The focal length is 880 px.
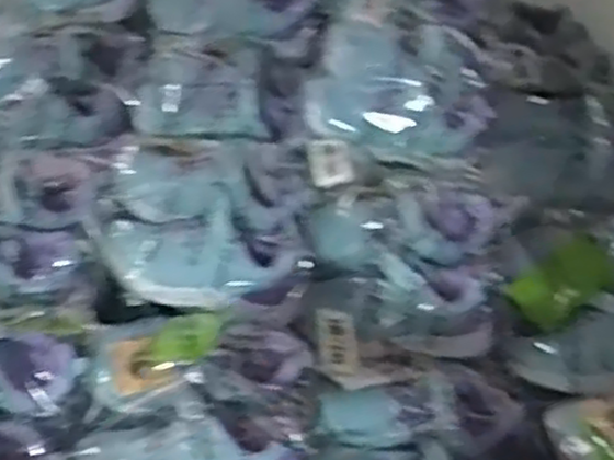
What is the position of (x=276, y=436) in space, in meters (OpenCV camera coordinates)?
(-0.024, 0.143, 0.612)

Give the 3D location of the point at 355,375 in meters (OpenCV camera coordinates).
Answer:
(0.032, 0.110, 0.685)

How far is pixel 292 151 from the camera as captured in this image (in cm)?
77.4

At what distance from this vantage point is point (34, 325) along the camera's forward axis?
616mm

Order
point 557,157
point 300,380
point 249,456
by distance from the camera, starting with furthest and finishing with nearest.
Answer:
point 557,157 > point 300,380 > point 249,456

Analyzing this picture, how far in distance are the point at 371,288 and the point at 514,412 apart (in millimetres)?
144

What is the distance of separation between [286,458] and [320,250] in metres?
0.214

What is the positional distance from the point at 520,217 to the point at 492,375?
0.506 ft

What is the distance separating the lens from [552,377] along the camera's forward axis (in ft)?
2.553

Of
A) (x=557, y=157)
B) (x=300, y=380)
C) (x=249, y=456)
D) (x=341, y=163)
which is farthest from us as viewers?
(x=557, y=157)

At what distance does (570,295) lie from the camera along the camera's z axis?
0.767 m

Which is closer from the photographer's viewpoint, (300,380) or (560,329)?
(300,380)

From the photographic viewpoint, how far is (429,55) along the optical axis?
0.837 meters

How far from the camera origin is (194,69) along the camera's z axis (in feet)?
2.602

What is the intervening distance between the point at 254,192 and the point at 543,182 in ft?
0.971

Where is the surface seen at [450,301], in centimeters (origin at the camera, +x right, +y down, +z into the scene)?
(10.7, 5.8, 73.4)

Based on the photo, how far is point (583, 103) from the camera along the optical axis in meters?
0.898

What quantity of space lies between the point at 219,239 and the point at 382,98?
206 mm

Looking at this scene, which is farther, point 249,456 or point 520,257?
point 520,257

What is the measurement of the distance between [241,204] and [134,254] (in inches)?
3.98

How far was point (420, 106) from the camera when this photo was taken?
2.606 feet

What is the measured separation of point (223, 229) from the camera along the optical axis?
683mm
